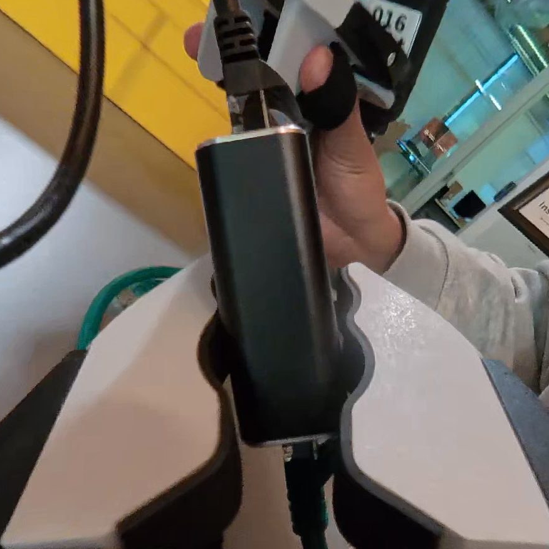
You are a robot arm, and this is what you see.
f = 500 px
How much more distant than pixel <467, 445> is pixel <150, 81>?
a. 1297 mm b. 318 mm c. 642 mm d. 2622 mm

b

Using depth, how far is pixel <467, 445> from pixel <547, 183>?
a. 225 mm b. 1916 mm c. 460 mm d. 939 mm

d

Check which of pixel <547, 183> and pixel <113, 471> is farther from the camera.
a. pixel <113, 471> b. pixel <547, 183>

b

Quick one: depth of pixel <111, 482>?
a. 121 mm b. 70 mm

b

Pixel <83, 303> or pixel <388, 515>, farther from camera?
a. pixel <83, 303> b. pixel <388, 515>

a

